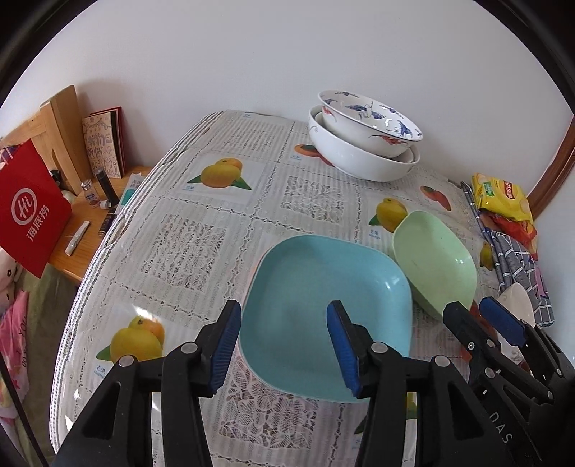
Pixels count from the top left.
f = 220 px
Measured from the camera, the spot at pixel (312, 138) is 30 cm away.
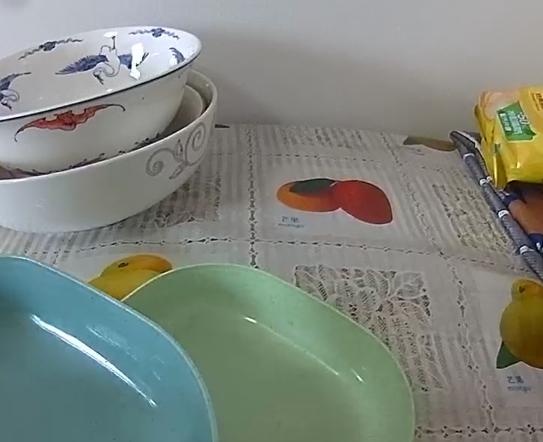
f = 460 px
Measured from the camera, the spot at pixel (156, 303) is 22 cm away.
